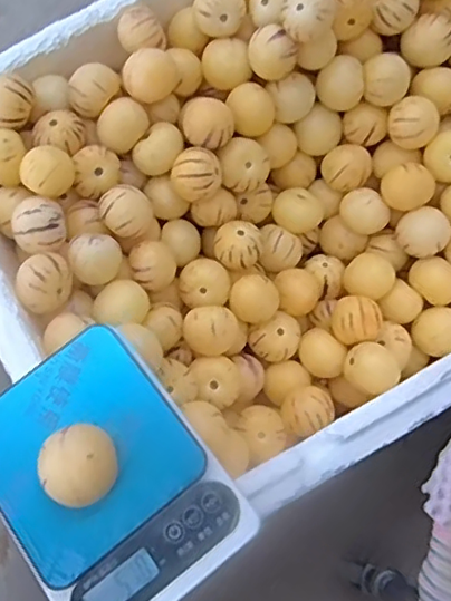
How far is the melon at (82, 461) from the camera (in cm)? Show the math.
Edge pixels: (78, 423), (78, 508)
Actual span ≈ 5.2 cm
Span in pixels = 508 − 423 = 85 px
Focal length ≈ 640 px
Depth = focal length × actual span ÷ span in pixels = 640 × 5.2 ÷ 85 = 39.2 cm
